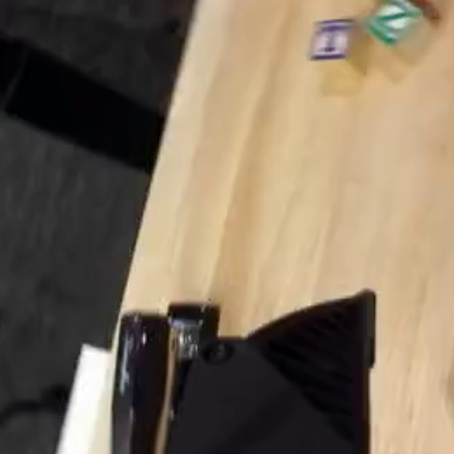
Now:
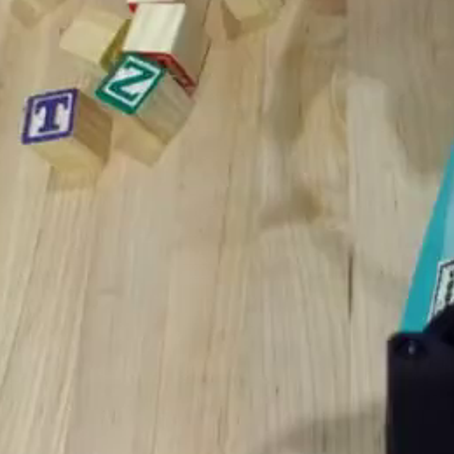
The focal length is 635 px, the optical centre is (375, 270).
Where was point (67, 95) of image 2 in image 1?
[344, 24]
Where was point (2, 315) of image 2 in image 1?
[282, 184]
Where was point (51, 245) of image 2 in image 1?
[319, 138]
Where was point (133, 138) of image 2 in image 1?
[386, 60]
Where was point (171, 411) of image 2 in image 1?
[389, 275]
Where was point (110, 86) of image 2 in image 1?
[376, 19]
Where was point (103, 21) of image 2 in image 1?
out of view
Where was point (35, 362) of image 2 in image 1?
[301, 222]
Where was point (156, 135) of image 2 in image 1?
[403, 59]
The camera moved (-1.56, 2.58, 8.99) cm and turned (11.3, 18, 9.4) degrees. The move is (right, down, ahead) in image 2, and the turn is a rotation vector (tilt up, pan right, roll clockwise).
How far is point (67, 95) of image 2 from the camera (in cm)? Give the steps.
In image 1: (344, 24)
Lens distortion: small
Corrected for the turn = (344, 24) rotated by (-11.3, -18, -9.4) degrees = (110, 172)
Shift in y = 172 - 95 = 77 px
Pixels from centre = 172 - 270 = -98 px
Depth = (focal length × move down - pixels from centre × move ahead) / shift = (635 × 2.58 - (-98) × 8.99) / 77 = (1638.3 - (-881.02)) / 77 = 2519.32 / 77 = 32.7 cm
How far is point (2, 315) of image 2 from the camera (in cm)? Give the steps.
In image 1: (282, 184)
Lens distortion: small
Corrected for the turn = (282, 184) rotated by (-11.3, -18, -9.4) degrees = (58, 344)
Shift in x = 58 - 2 = 56 px
Pixels from centre = 58 - 375 = -317 px
Depth = (focal length × move right - pixels from centre × move ahead) / shift = (635 × (-1.56) - (-317) × 8.99) / 56 = (-990.6 - (-2849.83)) / 56 = 1859.23 / 56 = 33.2 cm
